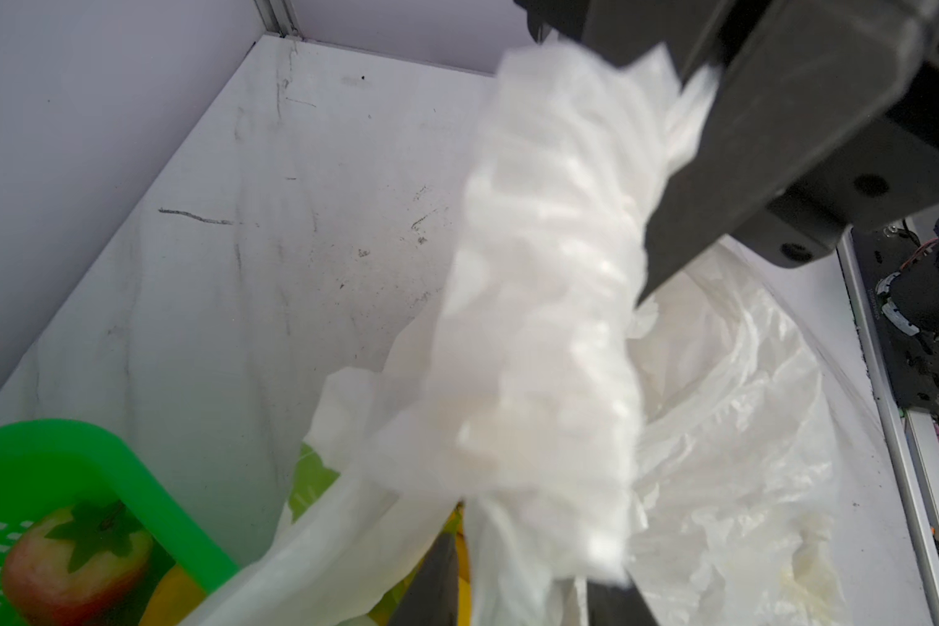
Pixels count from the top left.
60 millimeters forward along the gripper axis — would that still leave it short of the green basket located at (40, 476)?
Yes.
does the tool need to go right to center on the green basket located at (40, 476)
No.
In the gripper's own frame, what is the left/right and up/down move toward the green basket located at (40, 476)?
262 millimeters to the left, then 85 millimeters down.
